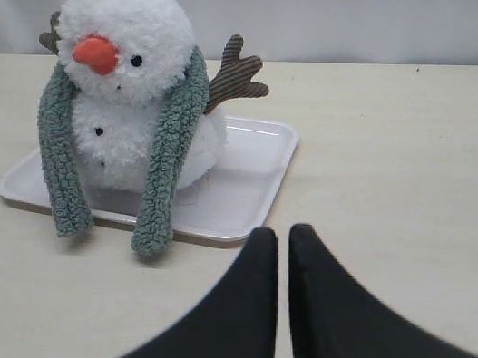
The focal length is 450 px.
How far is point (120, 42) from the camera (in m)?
0.331
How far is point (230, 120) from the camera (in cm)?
53.3
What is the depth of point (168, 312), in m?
0.321
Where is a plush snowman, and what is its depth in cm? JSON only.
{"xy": [131, 118], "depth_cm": 36.1}
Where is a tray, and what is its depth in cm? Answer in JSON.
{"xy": [218, 210], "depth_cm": 40.8}
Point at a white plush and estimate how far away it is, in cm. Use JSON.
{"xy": [123, 8], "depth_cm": 32.9}
